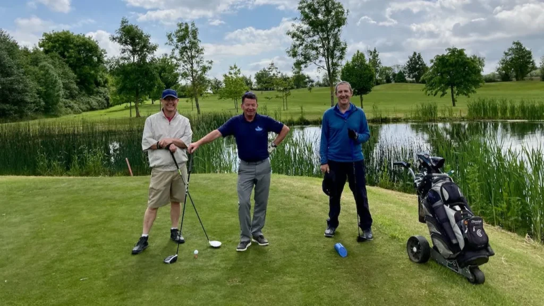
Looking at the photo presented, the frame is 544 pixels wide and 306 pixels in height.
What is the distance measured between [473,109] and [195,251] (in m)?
25.6

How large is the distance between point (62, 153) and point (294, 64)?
26.0 m

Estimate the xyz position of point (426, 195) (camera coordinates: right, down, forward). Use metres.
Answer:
(1.45, 0.40, 3.61)

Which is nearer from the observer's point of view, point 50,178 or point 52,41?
point 50,178

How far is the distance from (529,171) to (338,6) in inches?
1174

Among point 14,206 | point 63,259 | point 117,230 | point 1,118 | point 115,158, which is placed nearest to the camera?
point 63,259

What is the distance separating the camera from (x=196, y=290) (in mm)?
3328

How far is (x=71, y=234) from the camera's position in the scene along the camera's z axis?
15.5 feet

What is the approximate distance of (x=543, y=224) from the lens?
5.76 metres

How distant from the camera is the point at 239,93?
43250 mm

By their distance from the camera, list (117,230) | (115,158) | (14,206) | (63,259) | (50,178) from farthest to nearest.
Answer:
(115,158)
(50,178)
(14,206)
(117,230)
(63,259)

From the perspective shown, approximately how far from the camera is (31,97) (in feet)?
125

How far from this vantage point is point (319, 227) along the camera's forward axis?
4930 millimetres

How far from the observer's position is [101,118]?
39.1m

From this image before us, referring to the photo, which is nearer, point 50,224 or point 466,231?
point 466,231

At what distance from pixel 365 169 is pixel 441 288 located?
6.94 meters

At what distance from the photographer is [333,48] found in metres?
35.5

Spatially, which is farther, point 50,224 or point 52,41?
point 52,41

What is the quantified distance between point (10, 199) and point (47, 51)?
63653mm

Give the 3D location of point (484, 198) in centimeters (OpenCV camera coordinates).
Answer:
(367, 78, 663)

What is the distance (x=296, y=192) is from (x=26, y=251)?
4.02 metres

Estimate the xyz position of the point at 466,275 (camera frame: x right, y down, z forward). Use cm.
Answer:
(172, 108, 340)

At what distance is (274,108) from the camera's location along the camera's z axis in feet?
141
